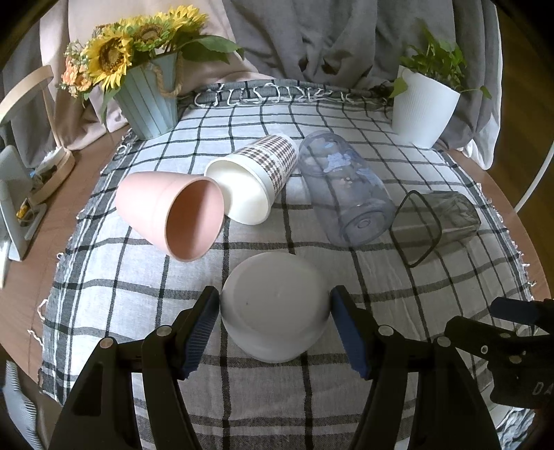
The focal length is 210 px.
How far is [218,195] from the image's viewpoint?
0.186m

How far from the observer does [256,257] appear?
0.392 feet

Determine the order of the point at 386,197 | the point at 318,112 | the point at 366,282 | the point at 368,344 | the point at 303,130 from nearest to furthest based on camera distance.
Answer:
1. the point at 368,344
2. the point at 386,197
3. the point at 366,282
4. the point at 303,130
5. the point at 318,112

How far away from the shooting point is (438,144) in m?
0.368

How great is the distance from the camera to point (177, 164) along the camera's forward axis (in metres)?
0.275

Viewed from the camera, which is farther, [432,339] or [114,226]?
[114,226]

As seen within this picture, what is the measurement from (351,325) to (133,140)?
1.595ft

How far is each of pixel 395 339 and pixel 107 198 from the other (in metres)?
0.350

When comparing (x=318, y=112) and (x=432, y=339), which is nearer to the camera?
(x=432, y=339)

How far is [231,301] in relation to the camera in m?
0.104

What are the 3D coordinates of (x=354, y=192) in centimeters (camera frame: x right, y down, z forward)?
(6.0, -3.2, 15.1)

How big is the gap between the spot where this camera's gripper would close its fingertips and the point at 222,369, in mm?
74

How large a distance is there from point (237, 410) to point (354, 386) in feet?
0.286

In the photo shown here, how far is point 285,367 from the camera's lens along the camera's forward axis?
5.23 inches

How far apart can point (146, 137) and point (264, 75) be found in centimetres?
31.3

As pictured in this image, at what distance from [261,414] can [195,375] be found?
56mm

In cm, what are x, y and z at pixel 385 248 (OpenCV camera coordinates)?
(11.2, 1.3, 19.4)

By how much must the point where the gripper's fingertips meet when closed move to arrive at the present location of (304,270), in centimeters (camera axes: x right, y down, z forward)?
(1.6, -1.6, -1.8)

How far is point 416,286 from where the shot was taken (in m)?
0.167

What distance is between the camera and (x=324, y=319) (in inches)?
4.02

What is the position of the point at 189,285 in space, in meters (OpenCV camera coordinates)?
(-0.074, 0.044, 0.170)

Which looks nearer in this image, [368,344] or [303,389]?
[368,344]

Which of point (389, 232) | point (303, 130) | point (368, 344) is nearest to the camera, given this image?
point (368, 344)

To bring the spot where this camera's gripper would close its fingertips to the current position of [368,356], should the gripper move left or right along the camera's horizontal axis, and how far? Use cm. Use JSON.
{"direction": "right", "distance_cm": 3.4}

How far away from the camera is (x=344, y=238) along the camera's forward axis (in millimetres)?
171

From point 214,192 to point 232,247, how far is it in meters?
0.053

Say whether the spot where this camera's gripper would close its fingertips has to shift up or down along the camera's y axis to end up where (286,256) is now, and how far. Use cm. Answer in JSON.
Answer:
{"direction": "up", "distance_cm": 2.3}
